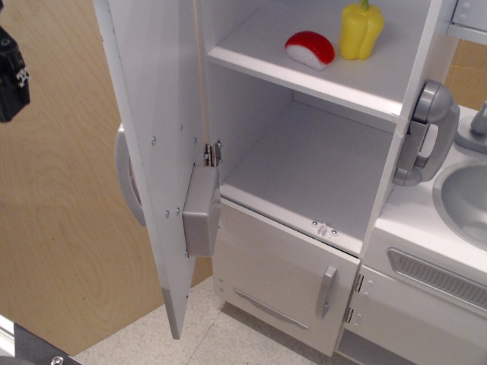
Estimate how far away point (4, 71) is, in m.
0.304
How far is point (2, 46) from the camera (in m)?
0.289
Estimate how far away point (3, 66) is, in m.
0.301
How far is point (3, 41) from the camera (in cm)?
29.2
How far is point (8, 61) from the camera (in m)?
0.298
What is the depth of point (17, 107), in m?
0.341
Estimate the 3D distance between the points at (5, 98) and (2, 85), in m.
0.011
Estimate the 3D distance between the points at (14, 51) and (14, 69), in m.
0.016
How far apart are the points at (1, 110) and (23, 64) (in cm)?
4.3
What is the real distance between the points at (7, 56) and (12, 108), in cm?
5.2
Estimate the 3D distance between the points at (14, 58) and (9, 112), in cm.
4.6
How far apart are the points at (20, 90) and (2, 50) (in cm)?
5.5
